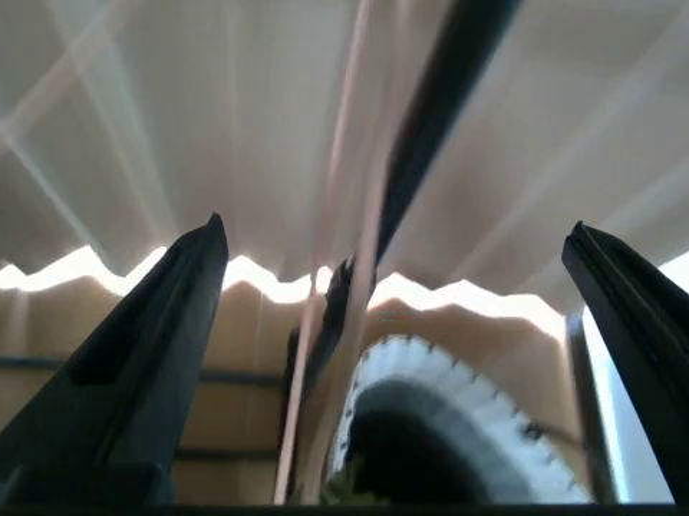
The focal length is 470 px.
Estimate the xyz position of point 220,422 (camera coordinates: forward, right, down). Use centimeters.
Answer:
(95.6, -24.8, 33.1)

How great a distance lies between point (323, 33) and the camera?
0.539 m

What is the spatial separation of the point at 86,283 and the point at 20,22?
2.059ft

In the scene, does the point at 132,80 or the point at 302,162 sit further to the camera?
the point at 302,162

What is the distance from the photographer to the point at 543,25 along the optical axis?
0.548 meters

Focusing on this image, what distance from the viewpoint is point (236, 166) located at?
766mm

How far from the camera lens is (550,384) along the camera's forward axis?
3.657ft

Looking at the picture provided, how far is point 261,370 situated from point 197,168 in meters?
0.457

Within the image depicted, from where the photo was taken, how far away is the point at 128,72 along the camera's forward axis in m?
0.580

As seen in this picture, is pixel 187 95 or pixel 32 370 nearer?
pixel 187 95

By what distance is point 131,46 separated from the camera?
543 millimetres

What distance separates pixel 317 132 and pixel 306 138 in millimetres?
28

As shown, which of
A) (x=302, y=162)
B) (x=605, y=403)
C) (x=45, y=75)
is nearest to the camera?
(x=45, y=75)

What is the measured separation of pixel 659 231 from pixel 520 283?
1.060 ft

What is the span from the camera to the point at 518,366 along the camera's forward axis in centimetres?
112.3

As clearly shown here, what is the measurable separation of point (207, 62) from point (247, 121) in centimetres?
11.4

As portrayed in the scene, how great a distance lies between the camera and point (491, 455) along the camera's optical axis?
28.16 inches

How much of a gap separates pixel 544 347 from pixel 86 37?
1.106 metres

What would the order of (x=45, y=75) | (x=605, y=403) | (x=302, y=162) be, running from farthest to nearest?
1. (x=605, y=403)
2. (x=302, y=162)
3. (x=45, y=75)

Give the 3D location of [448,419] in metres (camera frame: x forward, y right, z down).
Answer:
(0.756, 0.171, 0.263)

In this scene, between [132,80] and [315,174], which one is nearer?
[132,80]

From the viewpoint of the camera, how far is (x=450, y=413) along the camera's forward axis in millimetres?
746

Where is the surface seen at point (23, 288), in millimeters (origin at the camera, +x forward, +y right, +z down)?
(972, -647, 62)
